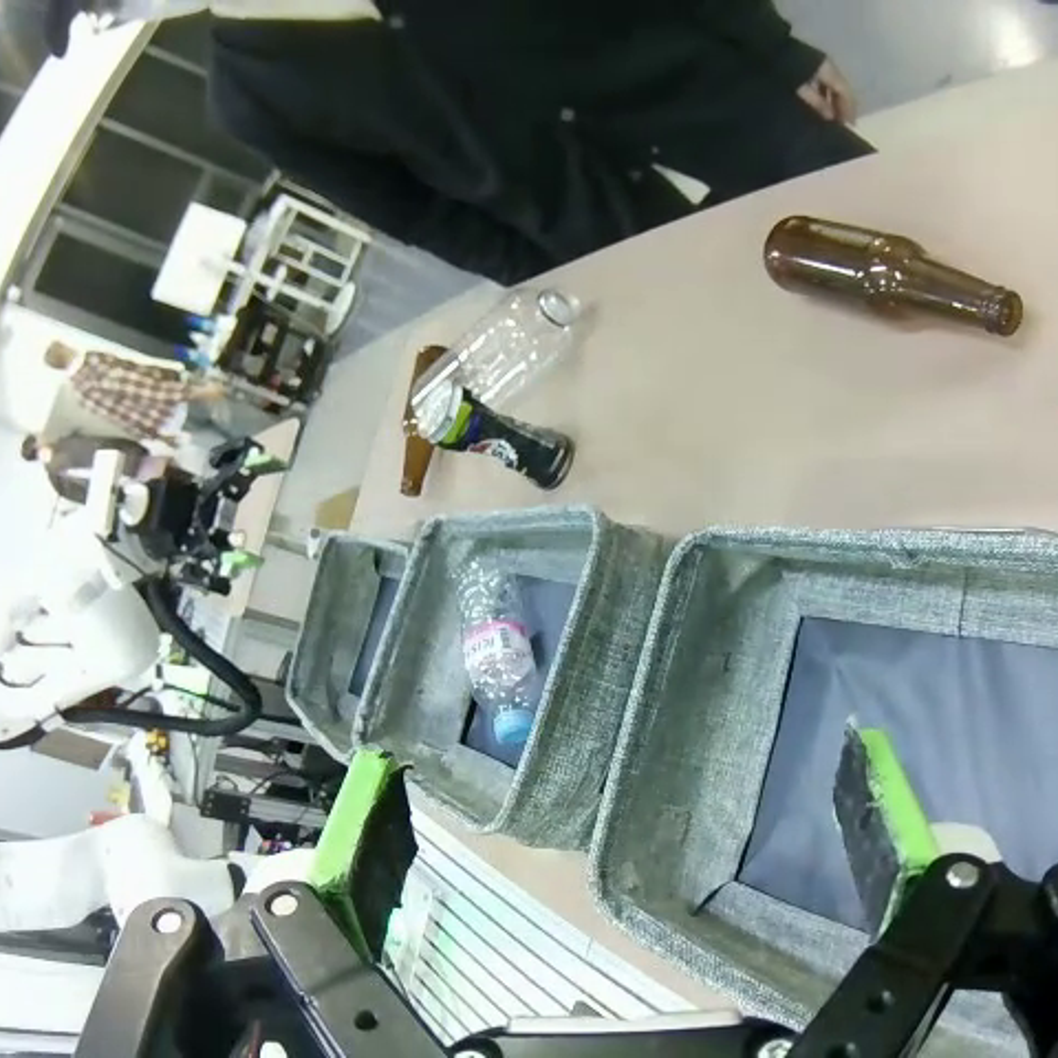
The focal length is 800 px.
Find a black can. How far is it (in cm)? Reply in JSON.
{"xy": [452, 419], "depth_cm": 65.7}
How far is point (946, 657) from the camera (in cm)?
37.4
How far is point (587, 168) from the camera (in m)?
0.814
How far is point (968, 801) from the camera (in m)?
0.343
